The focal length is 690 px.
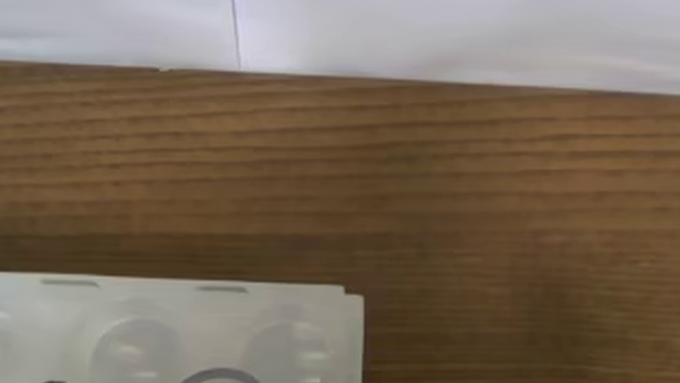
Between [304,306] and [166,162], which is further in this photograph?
[166,162]

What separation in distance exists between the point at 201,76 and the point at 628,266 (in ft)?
0.621

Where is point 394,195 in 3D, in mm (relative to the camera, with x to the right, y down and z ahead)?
(22, 2, 267)

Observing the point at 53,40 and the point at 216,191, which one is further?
the point at 53,40

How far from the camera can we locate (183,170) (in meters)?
0.270

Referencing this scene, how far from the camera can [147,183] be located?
0.876 feet

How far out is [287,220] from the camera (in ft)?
0.850

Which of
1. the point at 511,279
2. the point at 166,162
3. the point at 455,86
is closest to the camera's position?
the point at 511,279

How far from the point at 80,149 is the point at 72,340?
149mm

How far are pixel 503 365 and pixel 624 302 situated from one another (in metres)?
0.053

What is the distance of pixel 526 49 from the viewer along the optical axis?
28.0cm

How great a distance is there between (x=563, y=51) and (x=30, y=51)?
0.727 ft

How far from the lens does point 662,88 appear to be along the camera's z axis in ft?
0.962

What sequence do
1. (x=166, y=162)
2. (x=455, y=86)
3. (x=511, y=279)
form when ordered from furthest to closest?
(x=455, y=86), (x=166, y=162), (x=511, y=279)

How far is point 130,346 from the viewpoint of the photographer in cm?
14.0

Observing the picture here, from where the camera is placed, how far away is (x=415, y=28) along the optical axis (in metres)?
0.273

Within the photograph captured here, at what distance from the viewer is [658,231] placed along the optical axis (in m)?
0.260

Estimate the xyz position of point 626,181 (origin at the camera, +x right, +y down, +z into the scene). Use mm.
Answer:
(117, -4, 272)

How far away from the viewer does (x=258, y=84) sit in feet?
0.970

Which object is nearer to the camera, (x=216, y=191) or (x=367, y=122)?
(x=216, y=191)

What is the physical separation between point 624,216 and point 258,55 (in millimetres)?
162

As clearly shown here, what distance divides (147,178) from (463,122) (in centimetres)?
12.9

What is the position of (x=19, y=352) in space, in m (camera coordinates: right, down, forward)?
(-0.064, 0.032, 0.139)
